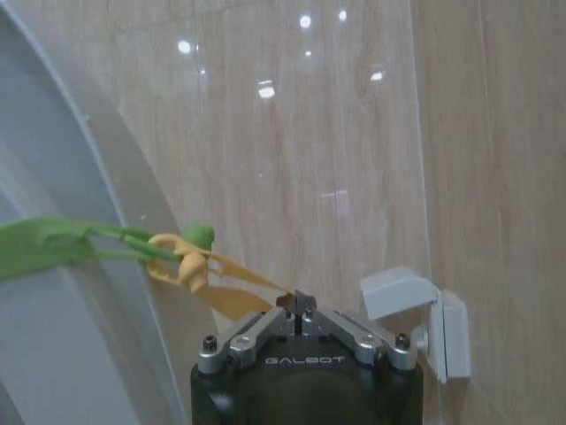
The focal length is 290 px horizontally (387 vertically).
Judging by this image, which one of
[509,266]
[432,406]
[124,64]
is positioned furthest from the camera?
[124,64]

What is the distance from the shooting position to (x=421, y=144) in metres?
0.582

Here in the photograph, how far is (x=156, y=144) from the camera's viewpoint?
656 mm

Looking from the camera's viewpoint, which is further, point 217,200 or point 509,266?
point 217,200

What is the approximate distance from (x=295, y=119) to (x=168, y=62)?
30.6 centimetres

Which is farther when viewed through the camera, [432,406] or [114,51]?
[114,51]

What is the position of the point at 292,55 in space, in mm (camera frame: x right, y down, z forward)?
(19, -255, 616)

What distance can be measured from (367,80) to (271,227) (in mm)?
305

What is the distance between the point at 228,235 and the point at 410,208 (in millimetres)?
388

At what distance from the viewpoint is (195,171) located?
0.645 m

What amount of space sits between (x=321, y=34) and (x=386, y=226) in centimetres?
33.2

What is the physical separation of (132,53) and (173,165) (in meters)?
0.216

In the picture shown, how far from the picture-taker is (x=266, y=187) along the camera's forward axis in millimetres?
628

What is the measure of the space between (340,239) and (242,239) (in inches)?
8.38

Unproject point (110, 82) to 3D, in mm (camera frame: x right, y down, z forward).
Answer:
(-402, -228, 667)

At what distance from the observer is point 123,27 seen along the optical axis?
0.661 m

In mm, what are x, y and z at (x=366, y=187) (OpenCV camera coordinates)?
(173, -43, 601)

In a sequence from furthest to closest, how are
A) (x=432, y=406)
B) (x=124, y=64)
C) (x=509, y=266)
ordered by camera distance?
(x=124, y=64) → (x=432, y=406) → (x=509, y=266)

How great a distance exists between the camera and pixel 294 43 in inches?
24.27

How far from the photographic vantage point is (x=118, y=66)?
66.3 cm

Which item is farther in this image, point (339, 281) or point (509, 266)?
point (339, 281)

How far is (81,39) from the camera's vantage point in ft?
2.212

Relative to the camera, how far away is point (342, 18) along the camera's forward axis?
0.603 meters
